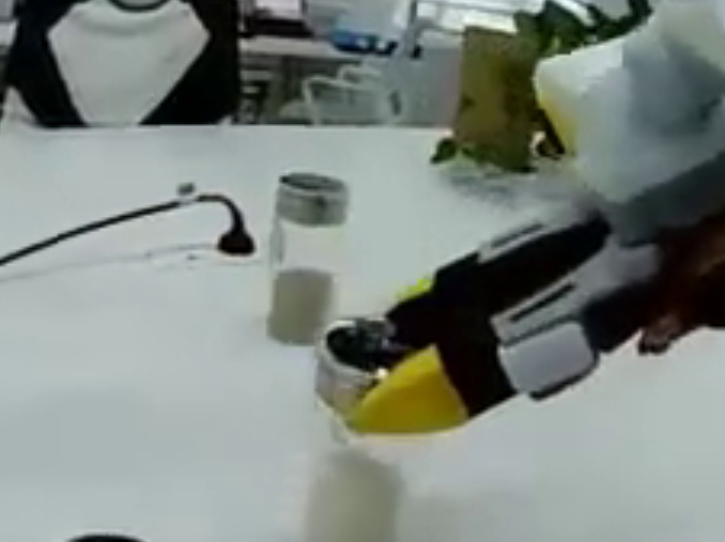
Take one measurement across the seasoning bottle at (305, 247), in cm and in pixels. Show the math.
Physical span ~ 12.8 cm
Edge pixels: (294, 341), (315, 175)
Span in the image = sqrt((315 - 294)**2 + (341 - 175)**2) = 167 px
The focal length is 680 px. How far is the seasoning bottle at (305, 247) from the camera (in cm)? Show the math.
Distance = focal length * physical span / span in the image = 680 * 12.8 / 167 = 52.1 cm
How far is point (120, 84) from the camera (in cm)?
120.0
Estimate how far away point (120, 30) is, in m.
1.20
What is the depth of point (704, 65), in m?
0.19
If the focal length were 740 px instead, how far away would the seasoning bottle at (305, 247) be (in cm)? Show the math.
Distance = focal length * physical span / span in the image = 740 * 12.8 / 167 = 56.7 cm
